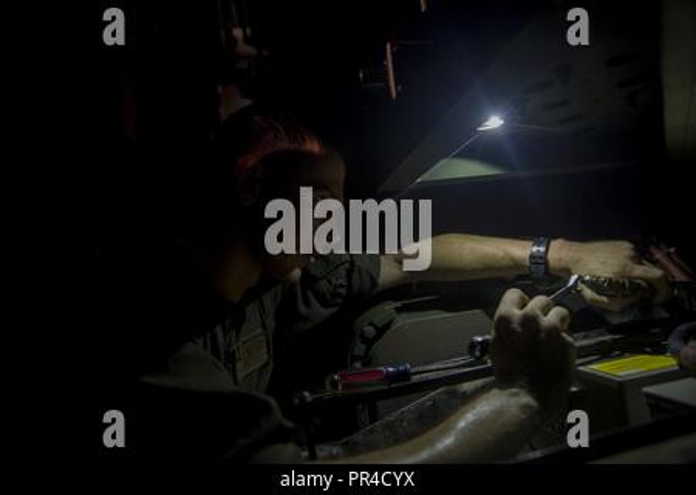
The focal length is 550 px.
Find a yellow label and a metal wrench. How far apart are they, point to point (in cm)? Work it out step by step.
Yellow label: at (634, 364), depth: about 66.3 cm
Metal wrench: at (484, 341), depth: about 63.5 cm
Gap across the image: about 19.2 cm
Depth gap = 66.3 - 63.5 = 2.8 cm
Total distance = sqrt(gap across the image^2 + depth gap^2) = sqrt(19.2^2 + 2.8^2) = 19.4 cm
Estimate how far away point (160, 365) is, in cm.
53.0
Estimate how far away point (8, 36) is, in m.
0.741
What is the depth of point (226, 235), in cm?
66.3
